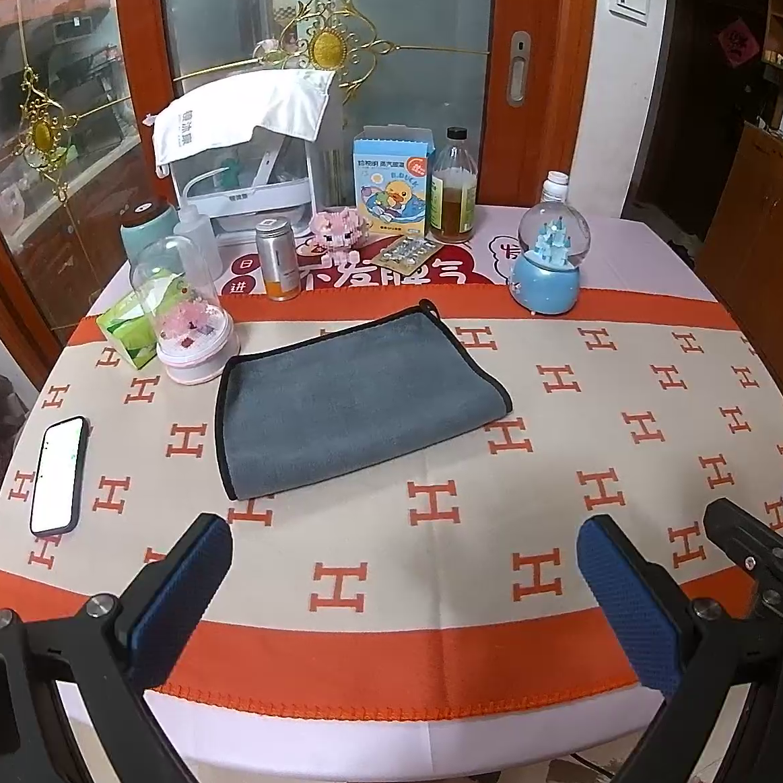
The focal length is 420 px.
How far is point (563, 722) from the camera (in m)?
0.24
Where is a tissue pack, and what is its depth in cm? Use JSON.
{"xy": [124, 328], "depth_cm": 44.6}
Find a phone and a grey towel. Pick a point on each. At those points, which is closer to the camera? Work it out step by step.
Phone: pixel (60, 474), depth ≈ 36.8 cm
Grey towel: pixel (353, 399), depth ≈ 43.8 cm
Comparison: 36.8 < 43.8
Answer: phone
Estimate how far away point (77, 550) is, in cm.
32.3
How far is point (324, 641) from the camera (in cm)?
29.6
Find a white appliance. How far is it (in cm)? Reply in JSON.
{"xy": [248, 147], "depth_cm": 55.2}
